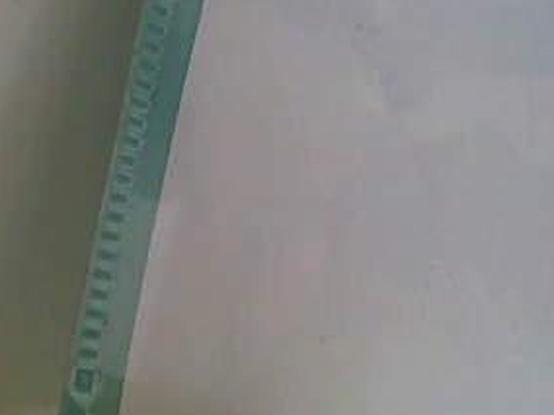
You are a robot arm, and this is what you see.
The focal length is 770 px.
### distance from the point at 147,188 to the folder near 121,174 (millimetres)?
4mm

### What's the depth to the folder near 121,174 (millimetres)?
94mm

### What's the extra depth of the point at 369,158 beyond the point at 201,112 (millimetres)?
21mm

